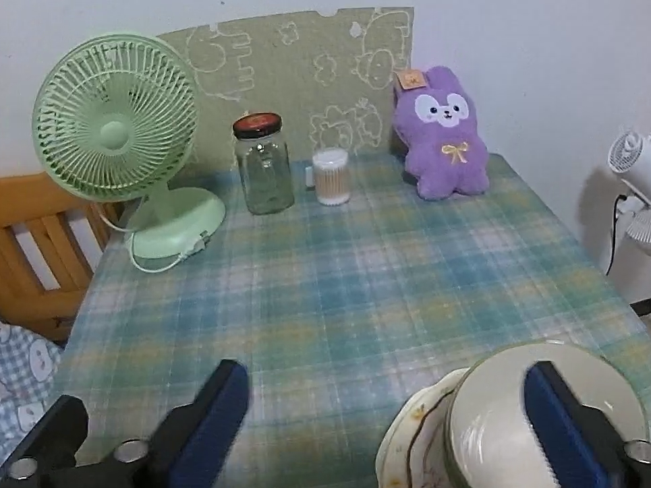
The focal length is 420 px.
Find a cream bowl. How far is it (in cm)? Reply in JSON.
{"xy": [496, 441], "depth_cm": 21.7}
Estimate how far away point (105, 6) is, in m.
0.454
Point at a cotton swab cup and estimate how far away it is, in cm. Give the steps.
Location: (332, 176)
Opposite edges: (329, 147), (332, 205)
Span in the image = √((332 − 329)² + (205 − 147)²) = 58 px
Real span ≈ 8.8 cm
Depth = focal length × real span ÷ span in the image = 420 × 8.8 ÷ 58 = 63.7 cm
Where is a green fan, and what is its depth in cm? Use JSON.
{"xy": [119, 143], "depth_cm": 38.4}
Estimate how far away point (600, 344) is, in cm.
41.6
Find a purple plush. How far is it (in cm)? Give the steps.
Location: (446, 135)
Opposite edges: (402, 143), (477, 123)
Span in the image = √((477 − 402)² + (143 − 123)²) = 78 px
Real span ≈ 12.5 cm
Depth = focal length × real span ÷ span in the image = 420 × 12.5 ÷ 78 = 67.3 cm
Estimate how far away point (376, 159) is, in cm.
73.4
